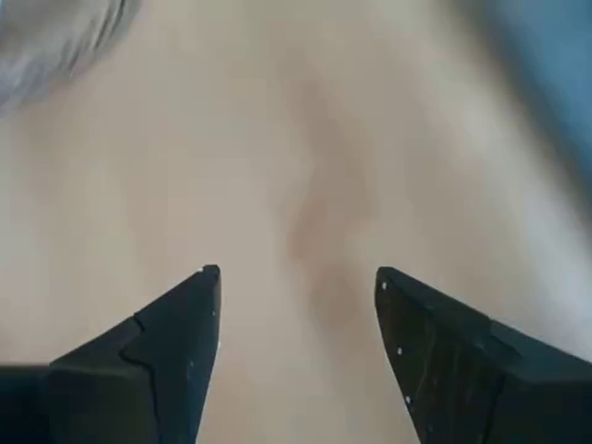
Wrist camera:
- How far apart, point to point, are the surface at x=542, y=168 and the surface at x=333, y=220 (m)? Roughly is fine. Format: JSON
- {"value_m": 0.24}
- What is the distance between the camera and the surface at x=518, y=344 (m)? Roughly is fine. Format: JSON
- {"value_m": 0.07}
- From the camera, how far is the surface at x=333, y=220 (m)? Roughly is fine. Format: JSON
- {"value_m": 0.30}
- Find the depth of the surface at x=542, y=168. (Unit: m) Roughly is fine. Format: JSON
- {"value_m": 0.40}
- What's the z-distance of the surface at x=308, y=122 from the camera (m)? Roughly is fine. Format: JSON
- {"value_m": 0.33}
